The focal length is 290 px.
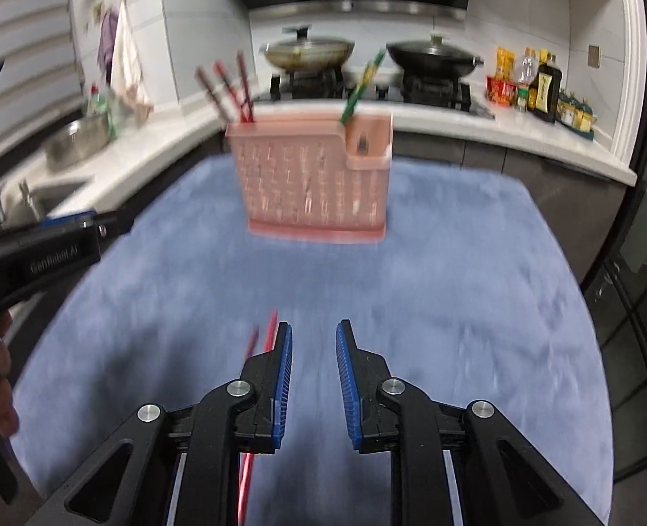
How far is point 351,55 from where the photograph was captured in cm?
101.5

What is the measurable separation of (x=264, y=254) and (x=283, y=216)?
0.054 metres

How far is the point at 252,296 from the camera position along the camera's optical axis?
0.311 m

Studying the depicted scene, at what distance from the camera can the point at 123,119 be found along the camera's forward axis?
0.771 m

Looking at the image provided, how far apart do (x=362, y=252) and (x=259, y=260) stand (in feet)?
0.411

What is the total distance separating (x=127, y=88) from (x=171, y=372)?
2.784 feet

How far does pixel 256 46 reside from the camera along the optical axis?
3.423 ft

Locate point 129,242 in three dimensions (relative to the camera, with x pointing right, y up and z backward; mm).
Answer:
(-311, 33, -400)

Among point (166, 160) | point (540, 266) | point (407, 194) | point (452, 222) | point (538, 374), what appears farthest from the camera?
point (166, 160)

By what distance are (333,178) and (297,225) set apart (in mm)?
84

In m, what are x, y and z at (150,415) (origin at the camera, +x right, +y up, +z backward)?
(-0.046, -0.041, -0.061)

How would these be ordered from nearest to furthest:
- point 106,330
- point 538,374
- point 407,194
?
point 538,374
point 106,330
point 407,194

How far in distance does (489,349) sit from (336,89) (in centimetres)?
90.9

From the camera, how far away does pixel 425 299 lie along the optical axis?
295mm

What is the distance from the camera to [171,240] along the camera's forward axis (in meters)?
0.395

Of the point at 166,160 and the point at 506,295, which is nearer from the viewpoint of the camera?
the point at 506,295

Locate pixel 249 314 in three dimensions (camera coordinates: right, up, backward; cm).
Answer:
(-7.6, -5.3, -29.3)

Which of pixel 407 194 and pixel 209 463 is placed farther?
pixel 407 194

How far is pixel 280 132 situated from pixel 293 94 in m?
0.696

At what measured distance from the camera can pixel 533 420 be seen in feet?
0.603

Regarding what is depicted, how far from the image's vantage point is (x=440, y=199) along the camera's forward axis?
0.433m

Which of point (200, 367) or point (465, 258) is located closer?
point (200, 367)

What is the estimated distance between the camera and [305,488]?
170 mm
